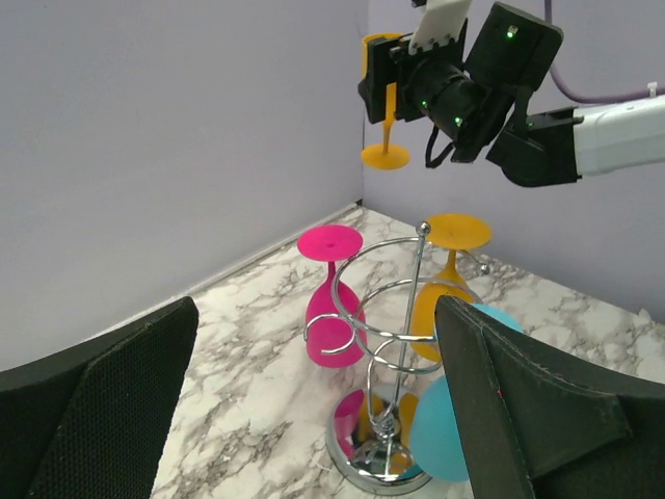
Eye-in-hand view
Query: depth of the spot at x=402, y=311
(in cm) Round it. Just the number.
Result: 72
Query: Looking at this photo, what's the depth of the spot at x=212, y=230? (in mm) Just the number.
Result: 780
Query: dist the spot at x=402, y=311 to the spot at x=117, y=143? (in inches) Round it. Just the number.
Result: 21
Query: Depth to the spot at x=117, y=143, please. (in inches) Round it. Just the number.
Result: 23
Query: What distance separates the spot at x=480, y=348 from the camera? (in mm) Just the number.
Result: 106
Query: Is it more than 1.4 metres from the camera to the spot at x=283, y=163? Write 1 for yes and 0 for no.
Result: 0
